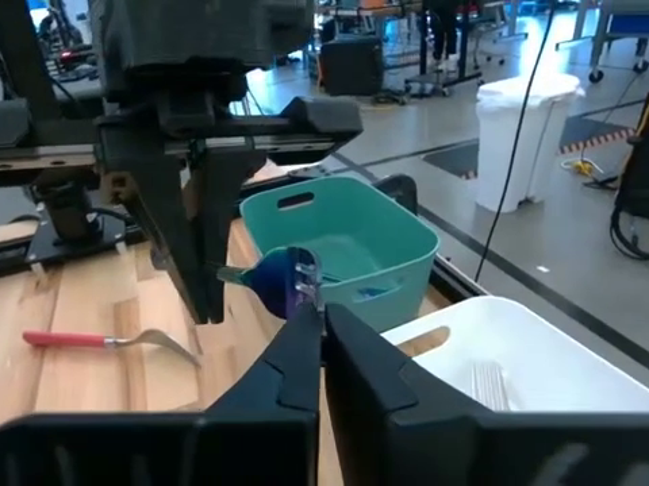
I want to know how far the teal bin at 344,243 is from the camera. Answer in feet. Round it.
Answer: 2 ft
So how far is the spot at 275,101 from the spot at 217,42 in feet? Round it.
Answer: 15 ft
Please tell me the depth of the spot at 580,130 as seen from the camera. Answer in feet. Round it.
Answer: 11 ft
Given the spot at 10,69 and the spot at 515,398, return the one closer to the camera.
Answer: The spot at 515,398
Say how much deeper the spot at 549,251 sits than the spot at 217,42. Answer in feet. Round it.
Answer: 6 ft
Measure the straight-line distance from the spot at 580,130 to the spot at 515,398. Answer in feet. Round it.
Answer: 11 ft
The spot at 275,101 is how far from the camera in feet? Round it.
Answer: 14 ft
